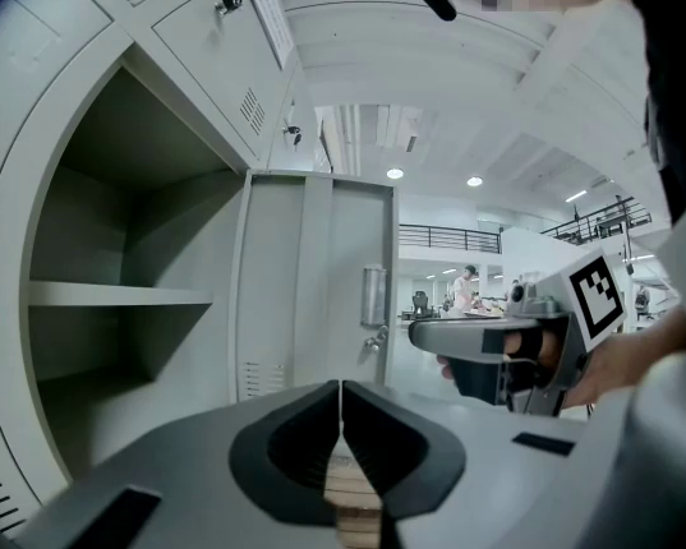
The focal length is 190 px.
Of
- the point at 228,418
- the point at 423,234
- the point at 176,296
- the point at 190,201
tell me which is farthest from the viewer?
the point at 423,234

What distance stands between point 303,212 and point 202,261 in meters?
0.197

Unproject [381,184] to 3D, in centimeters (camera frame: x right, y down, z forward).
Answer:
(6.5, -15.3, 31.0)

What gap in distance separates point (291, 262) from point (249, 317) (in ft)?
0.365

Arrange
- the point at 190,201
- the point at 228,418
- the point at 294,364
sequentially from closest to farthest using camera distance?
the point at 228,418, the point at 294,364, the point at 190,201

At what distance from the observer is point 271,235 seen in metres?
0.296

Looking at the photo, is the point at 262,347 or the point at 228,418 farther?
the point at 262,347

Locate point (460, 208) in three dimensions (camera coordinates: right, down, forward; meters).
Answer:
(4.035, -2.298, 5.951)

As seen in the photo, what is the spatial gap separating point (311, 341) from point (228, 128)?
13.19 inches

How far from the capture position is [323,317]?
11.02 inches

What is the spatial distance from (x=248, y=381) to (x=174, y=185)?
1.421ft

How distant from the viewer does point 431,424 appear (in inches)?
2.23

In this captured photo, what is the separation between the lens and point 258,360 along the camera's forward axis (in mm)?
277

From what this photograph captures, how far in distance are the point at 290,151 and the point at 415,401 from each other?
1.831ft

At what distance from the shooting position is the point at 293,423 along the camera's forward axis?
62 millimetres

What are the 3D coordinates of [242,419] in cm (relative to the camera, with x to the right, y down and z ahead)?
(-3.9, 5.6, 5.8)

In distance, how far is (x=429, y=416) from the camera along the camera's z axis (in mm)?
62

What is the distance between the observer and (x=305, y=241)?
0.291 metres

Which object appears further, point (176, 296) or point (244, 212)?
point (244, 212)

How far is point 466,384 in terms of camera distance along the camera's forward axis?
0.534 feet

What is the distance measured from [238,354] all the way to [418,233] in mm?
6524

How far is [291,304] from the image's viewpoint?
0.285 m

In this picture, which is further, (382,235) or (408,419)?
(382,235)
